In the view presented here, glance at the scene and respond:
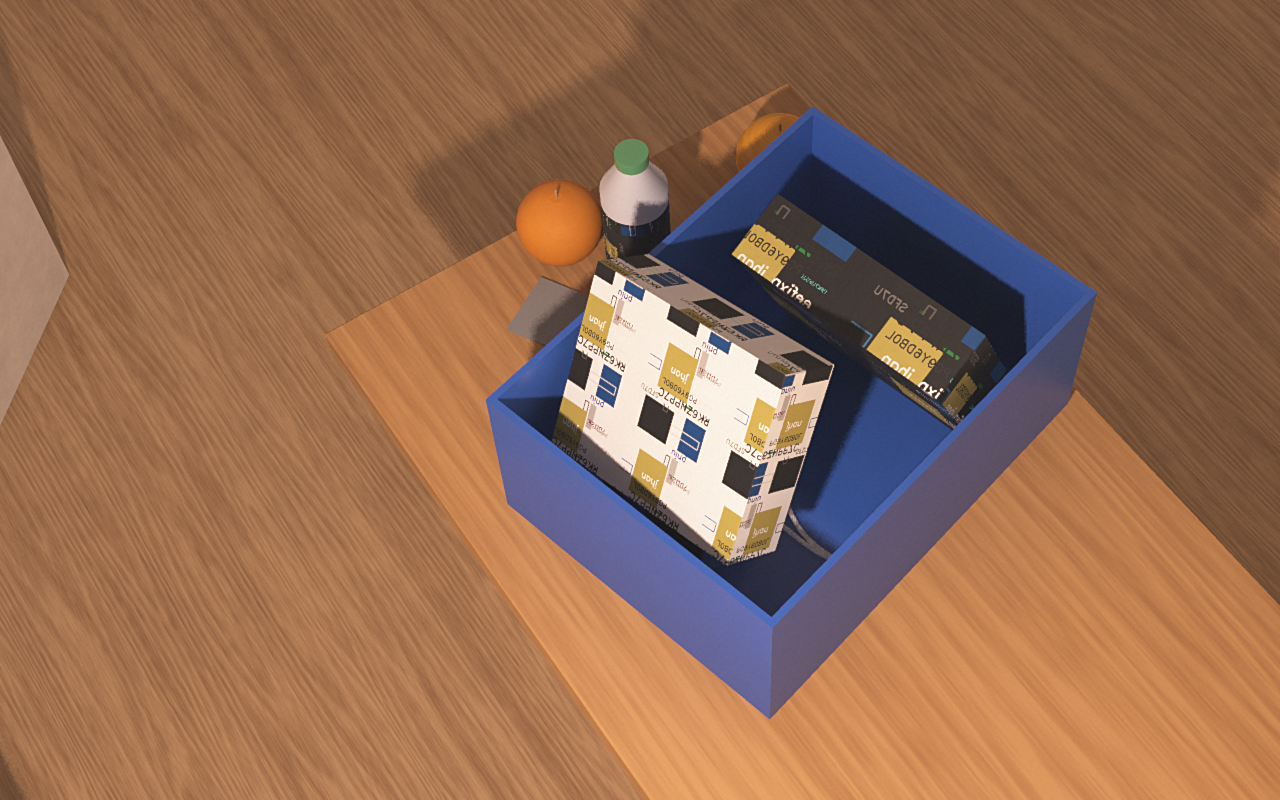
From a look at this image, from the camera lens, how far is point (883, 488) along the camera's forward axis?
1.684m

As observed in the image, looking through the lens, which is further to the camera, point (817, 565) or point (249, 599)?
point (249, 599)

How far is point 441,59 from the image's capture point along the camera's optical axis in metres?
2.881

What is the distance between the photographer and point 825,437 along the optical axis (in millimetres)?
1714

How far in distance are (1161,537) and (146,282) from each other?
1549 millimetres

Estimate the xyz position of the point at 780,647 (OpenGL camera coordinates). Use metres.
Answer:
(0.106, -0.187, -1.481)

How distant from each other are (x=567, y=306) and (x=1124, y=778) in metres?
0.645

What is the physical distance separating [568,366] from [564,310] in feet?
0.625

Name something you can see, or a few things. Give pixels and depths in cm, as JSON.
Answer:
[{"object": "tile", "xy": [547, 311], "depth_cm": 179.8}]

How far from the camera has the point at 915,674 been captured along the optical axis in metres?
1.594

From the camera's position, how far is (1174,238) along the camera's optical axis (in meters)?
2.650

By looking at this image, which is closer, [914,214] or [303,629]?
[914,214]

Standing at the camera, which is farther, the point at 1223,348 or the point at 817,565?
the point at 1223,348

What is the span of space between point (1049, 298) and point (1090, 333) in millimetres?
983

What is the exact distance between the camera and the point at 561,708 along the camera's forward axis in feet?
7.627

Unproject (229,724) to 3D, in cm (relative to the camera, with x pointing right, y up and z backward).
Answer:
(-48.9, -38.7, -233.3)

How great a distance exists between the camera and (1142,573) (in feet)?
5.359

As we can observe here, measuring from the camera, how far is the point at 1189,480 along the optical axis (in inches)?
96.48
